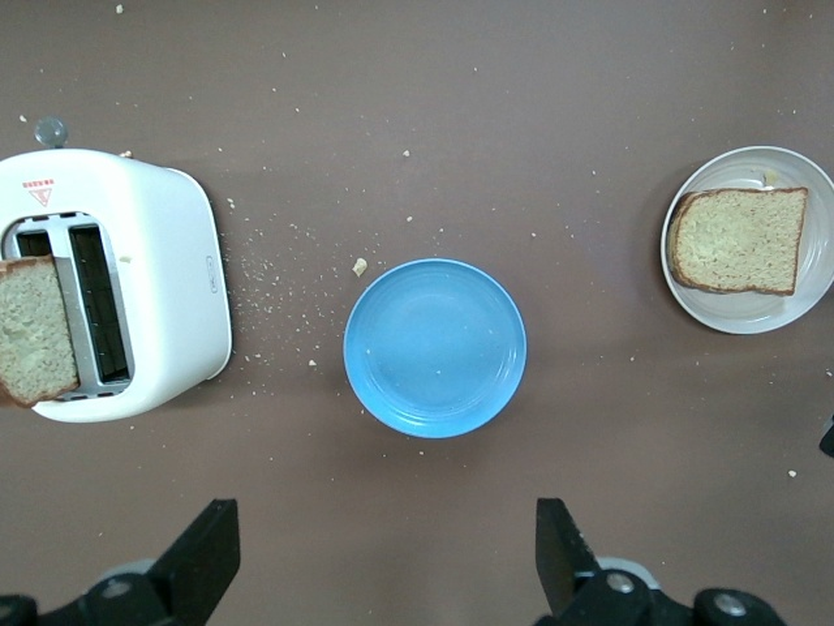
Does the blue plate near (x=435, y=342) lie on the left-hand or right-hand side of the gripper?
For the blue plate near (x=435, y=342), it's right.

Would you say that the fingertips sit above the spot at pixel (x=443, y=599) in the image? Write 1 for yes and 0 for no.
1.

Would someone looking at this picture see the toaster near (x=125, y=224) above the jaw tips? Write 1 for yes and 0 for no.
1.

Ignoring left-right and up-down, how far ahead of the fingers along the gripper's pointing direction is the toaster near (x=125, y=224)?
That'd be 23.9 centimeters.

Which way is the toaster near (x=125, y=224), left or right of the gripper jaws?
That's left.

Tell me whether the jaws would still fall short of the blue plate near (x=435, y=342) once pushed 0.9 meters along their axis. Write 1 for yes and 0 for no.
0

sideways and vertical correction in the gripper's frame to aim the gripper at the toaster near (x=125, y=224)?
Go 22.2 centimeters left and 11.5 centimeters up.

